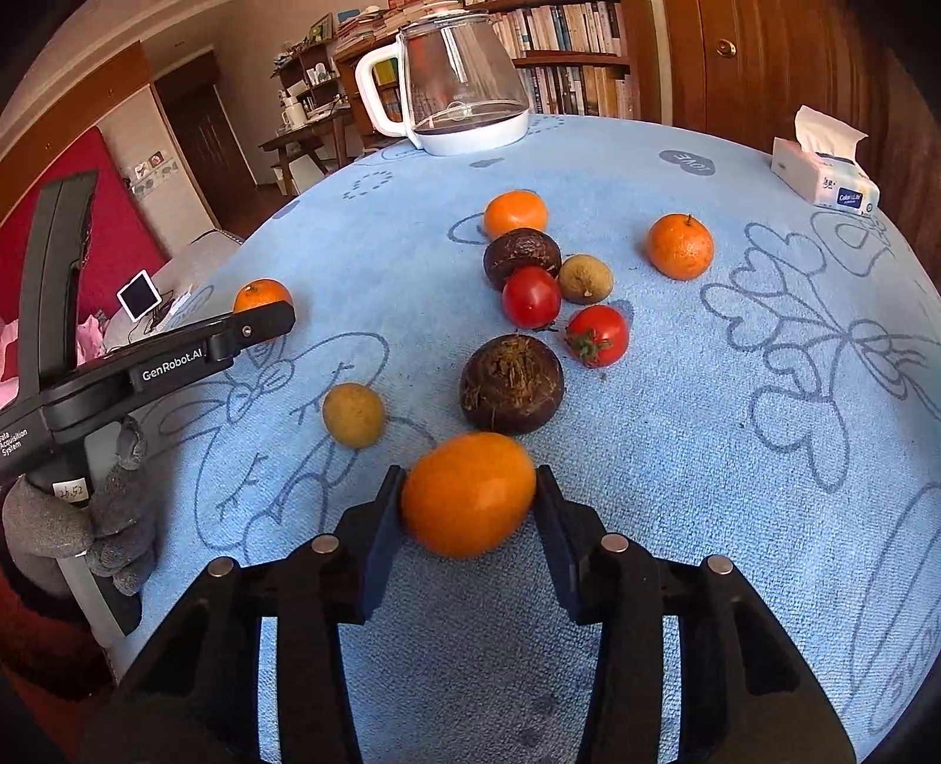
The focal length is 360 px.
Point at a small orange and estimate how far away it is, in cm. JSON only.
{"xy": [469, 492], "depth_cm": 10.0}
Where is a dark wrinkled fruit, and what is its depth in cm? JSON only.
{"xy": [511, 383], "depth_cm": 13.0}
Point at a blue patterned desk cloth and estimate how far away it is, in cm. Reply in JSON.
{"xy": [766, 425], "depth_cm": 11.3}
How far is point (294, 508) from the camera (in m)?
0.135
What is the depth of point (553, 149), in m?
0.320
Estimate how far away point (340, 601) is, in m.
0.062
